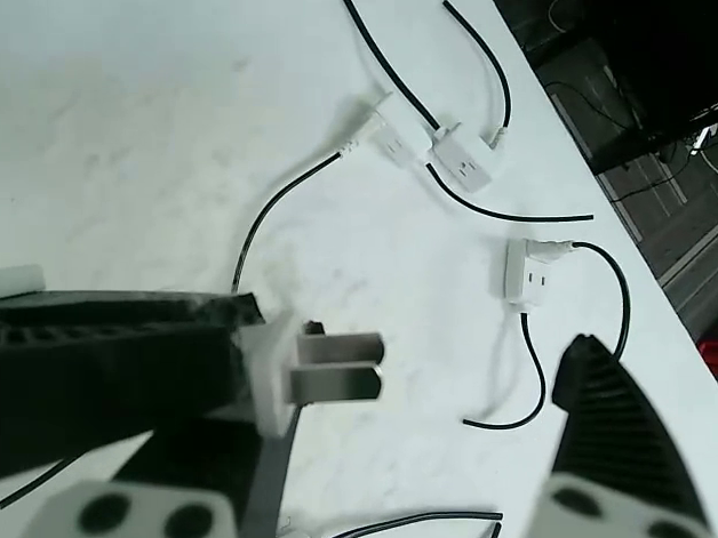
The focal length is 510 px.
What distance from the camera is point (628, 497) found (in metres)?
0.09

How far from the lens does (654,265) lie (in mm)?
1543

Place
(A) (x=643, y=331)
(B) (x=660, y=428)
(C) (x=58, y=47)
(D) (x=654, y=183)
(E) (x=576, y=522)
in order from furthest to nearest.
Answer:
(D) (x=654, y=183) → (A) (x=643, y=331) → (C) (x=58, y=47) → (B) (x=660, y=428) → (E) (x=576, y=522)

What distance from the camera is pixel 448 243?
0.40 m

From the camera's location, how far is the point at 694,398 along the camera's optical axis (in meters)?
0.45

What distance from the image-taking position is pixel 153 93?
340mm

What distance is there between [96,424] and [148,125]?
27.7 cm

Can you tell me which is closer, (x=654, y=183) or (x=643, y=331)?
(x=643, y=331)

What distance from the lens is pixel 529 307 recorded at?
0.40m

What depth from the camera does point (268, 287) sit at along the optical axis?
34.0 cm

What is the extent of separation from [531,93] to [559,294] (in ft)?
0.59

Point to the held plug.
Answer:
(271, 374)

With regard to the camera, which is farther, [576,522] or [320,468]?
[320,468]

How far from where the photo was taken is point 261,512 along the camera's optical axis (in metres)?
0.09

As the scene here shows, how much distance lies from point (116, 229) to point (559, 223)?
341 mm

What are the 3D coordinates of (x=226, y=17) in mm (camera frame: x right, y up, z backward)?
(-93, 178, -370)

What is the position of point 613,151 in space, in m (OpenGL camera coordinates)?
(0.737, 0.341, -1.487)

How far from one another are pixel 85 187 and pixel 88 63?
83mm
